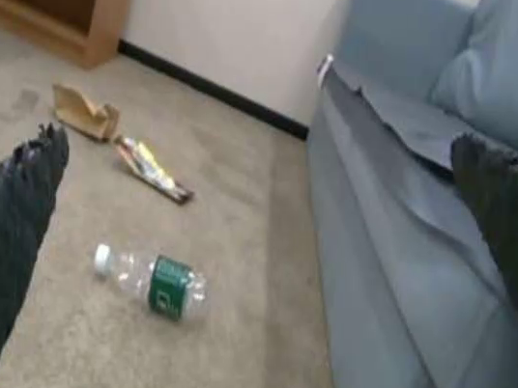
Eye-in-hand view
[request] The green label seen at column 171, row 274 is how far from the camera?
[reply] 722 millimeters
[request] 91 millimeters: is the green label seen at column 171, row 274 wider than that?
[reply] No
